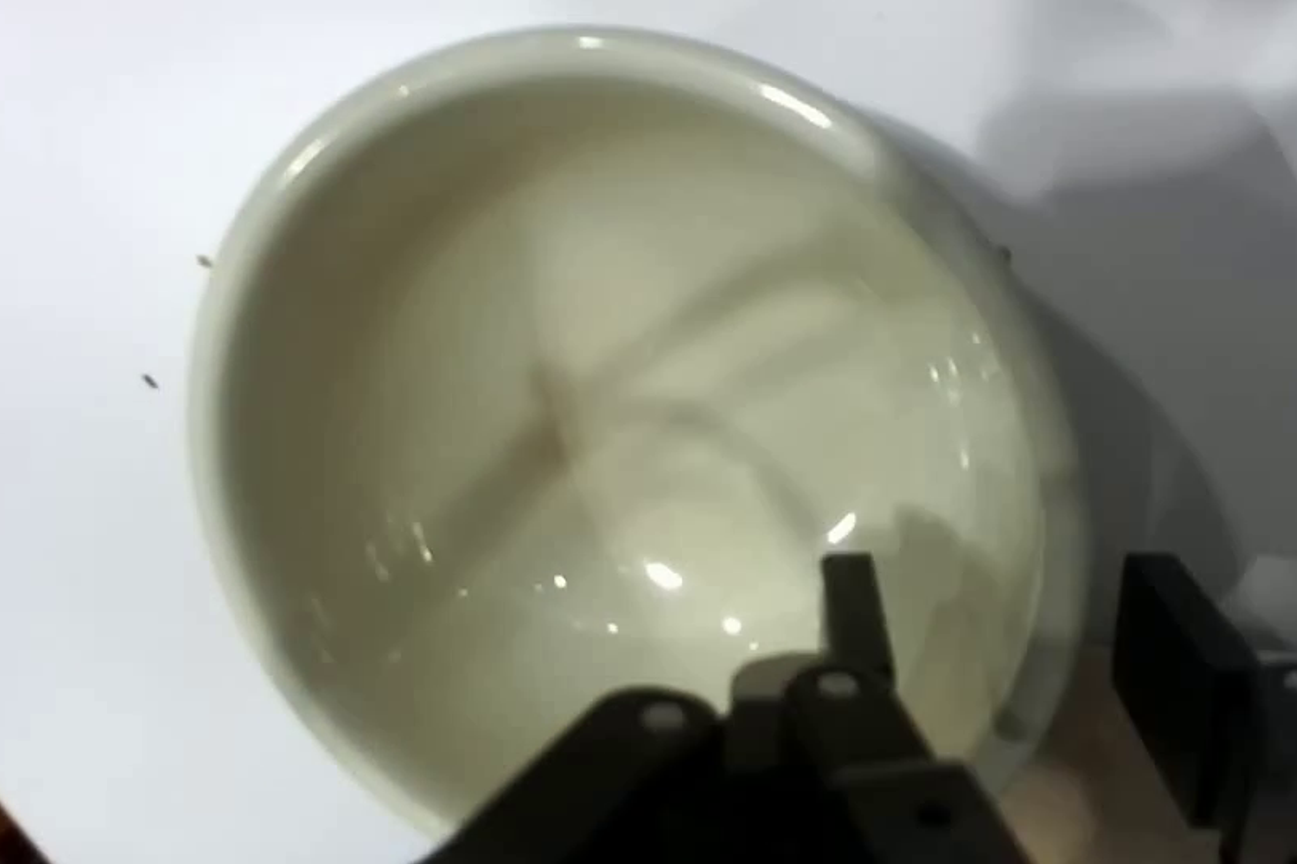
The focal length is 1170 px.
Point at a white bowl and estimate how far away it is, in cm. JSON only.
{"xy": [618, 358], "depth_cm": 18.8}
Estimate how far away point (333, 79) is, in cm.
20.7
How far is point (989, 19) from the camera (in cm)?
18.2
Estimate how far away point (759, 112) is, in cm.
13.9
